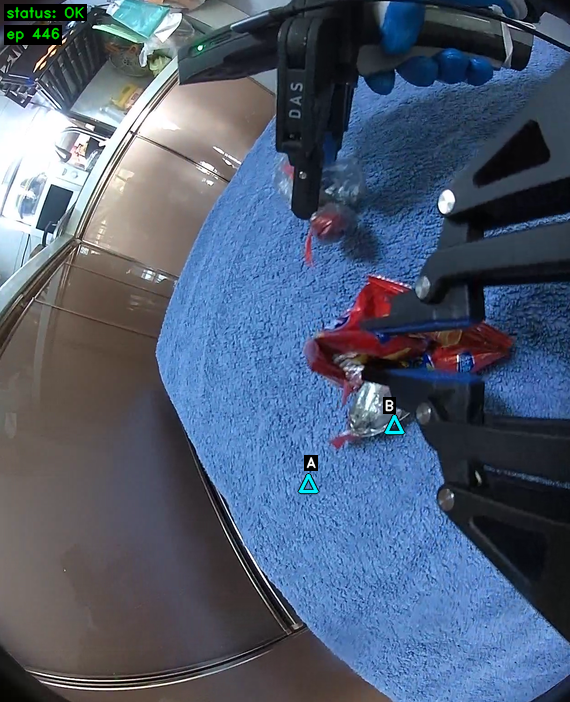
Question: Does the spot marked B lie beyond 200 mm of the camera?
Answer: no

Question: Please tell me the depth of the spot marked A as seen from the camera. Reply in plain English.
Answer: It's about 160 mm away.

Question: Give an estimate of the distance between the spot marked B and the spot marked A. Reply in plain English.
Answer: It comes to 69 mm.

